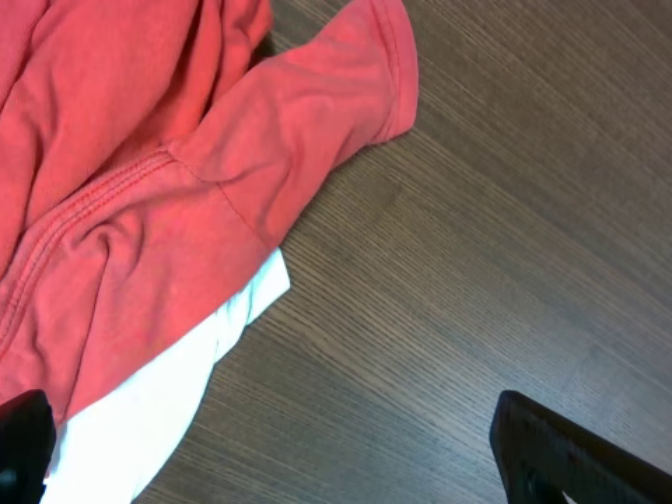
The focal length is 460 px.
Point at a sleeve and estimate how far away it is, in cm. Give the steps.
Position in the image: (321, 102)
Edges: (270, 59), (352, 153)
Span in the image = √((352 − 270)² + (153 − 59)²) = 125 px
True span ≈ 5.7 cm
Depth = focal length × true span / span in the image = 460 × 5.7 / 125 = 21.0 cm
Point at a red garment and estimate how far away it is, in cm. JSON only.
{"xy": [10, 102], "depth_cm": 17.1}
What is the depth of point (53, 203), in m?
0.181
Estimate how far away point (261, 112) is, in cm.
19.6
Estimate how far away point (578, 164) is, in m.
0.268
